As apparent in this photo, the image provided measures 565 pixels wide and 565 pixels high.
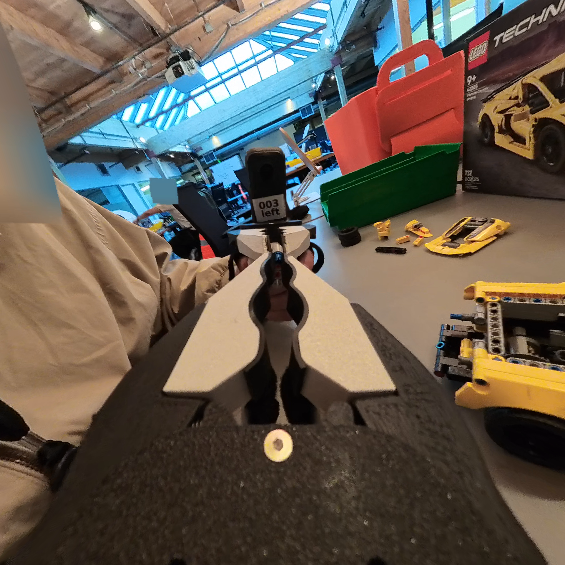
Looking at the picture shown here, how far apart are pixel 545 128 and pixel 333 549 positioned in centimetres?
54.9

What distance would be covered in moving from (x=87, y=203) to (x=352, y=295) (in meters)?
0.41

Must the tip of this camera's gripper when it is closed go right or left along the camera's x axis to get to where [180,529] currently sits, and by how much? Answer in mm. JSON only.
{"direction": "left", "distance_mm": 16}

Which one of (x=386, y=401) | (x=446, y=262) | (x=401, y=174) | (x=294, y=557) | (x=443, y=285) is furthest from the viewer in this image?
(x=401, y=174)

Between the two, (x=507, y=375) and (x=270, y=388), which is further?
(x=270, y=388)

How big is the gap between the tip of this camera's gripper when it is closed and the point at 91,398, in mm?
239

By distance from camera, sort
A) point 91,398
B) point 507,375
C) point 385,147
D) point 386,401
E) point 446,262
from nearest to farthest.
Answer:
point 386,401, point 507,375, point 91,398, point 446,262, point 385,147

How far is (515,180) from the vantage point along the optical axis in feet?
1.34

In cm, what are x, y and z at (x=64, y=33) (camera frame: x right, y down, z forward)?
(-294.9, -336.6, 320.3)

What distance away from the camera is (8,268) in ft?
0.73

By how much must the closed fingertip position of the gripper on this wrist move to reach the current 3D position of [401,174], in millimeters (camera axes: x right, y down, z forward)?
(253, -214, 352)

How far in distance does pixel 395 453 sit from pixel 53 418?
284 mm

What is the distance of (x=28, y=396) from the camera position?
0.670ft

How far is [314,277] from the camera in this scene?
0.364ft

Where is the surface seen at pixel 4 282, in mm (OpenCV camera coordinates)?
(-254, 0, 216)

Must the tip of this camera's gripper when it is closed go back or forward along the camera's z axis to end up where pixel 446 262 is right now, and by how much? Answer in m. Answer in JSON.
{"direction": "forward", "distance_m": 0.183}

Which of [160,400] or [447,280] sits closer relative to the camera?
[160,400]

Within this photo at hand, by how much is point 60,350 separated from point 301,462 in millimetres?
289

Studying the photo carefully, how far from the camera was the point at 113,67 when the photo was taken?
145.92 inches

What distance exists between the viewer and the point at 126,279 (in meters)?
0.33

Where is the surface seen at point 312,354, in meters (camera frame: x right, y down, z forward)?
(0.009, 0.022, 0.074)

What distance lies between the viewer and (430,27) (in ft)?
6.73

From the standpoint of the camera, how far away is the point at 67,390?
0.22m

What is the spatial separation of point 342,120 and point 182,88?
478.5cm

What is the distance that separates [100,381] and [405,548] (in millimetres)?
300

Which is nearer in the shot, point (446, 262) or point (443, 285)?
point (443, 285)

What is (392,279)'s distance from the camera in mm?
350
